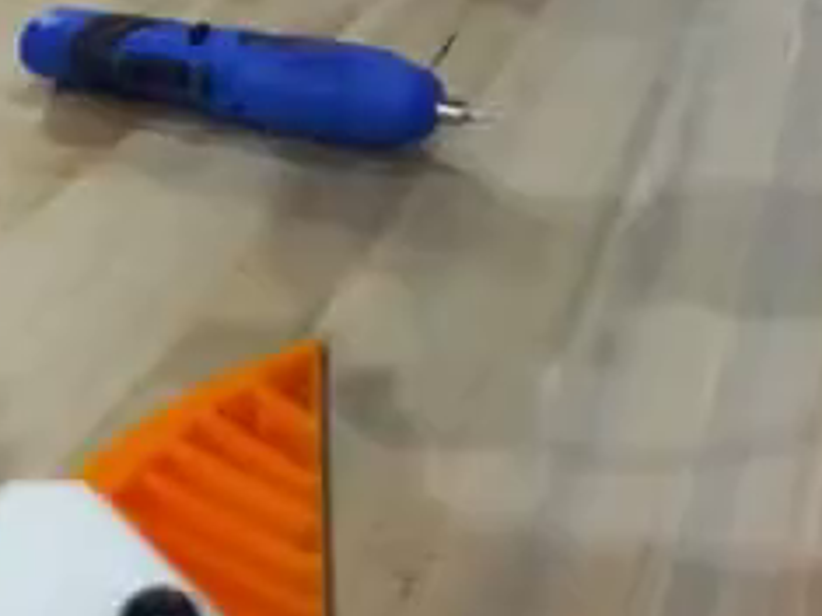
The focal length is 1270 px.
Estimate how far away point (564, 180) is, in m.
0.58
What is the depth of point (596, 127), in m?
0.62
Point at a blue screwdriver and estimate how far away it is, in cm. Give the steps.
Pixel: (292, 85)
Opposite edges: (21, 40), (466, 114)
Size in the image = sqrt((466 - 21)^2 + (114 - 40)^2) = 451 px
Real size ≈ 21.7 cm
Distance from the camera = focal length * real size / size in the image = 1270 * 21.7 / 451 = 61.1 cm
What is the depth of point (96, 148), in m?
0.59
